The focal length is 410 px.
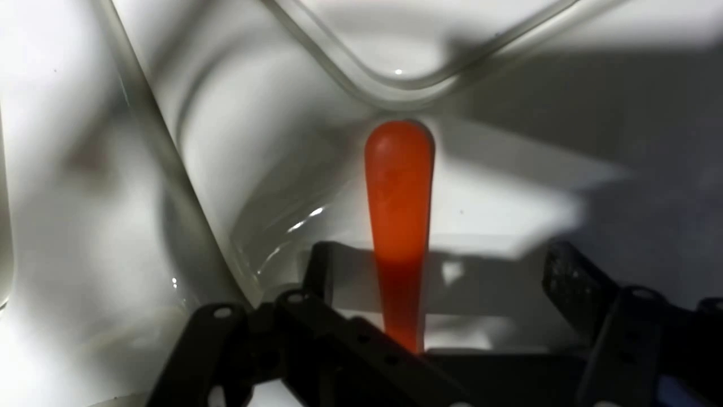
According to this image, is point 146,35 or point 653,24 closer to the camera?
point 653,24

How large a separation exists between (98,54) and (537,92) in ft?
0.573

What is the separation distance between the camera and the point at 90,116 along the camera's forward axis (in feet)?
0.555

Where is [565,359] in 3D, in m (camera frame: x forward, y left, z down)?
(0.094, -0.046, 0.035)

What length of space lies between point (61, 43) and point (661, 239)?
25.7 cm

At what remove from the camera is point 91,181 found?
0.167m

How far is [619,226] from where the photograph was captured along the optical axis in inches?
6.34

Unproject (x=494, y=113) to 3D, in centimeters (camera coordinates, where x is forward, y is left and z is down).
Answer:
(14.9, -4.7, -3.4)

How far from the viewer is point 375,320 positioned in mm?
170

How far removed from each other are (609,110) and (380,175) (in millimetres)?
84

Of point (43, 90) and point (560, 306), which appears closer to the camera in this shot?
point (560, 306)

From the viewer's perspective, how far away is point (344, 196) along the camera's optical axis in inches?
6.29

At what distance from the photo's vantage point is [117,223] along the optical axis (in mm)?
165

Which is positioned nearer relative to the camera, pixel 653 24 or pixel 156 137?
pixel 653 24

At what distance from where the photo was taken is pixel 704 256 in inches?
6.50

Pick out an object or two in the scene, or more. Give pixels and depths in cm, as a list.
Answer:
- orange utensil [398, 208]: 15.3 cm

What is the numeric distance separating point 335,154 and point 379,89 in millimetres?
29

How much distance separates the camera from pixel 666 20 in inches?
5.47
